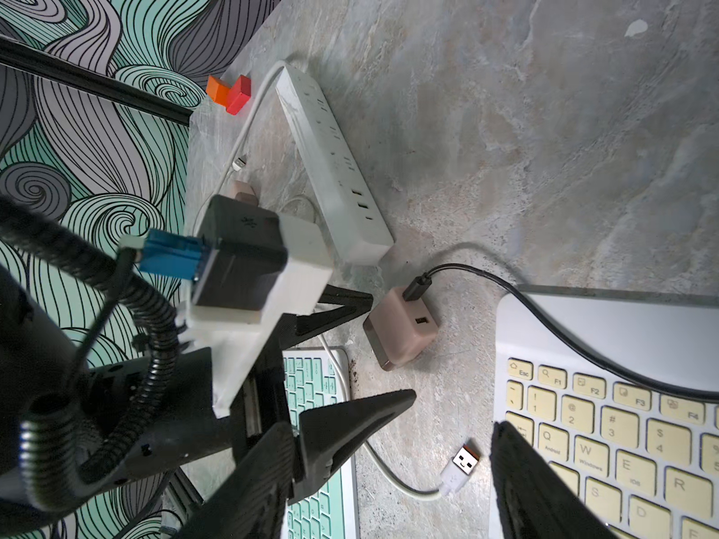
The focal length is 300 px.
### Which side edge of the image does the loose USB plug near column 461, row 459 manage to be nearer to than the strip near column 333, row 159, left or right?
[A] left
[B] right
[B] right

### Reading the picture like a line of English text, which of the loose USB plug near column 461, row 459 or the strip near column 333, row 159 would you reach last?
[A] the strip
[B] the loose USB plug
[B] the loose USB plug

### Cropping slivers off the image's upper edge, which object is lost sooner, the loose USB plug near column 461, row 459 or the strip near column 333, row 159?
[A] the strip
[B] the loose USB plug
[A] the strip

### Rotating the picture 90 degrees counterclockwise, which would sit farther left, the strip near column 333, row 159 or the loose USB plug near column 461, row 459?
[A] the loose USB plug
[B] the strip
[B] the strip

